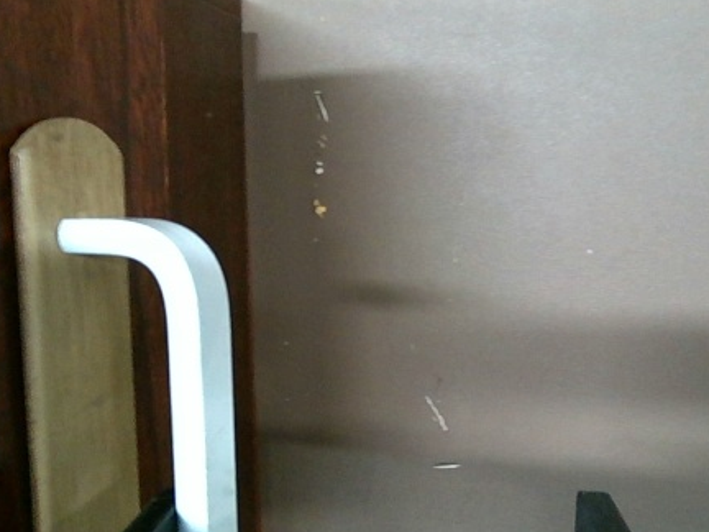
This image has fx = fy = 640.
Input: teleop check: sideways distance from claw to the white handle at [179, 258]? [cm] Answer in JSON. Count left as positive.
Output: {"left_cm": 4.1}
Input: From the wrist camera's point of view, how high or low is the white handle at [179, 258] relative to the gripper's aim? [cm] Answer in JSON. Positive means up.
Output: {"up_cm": 6.6}
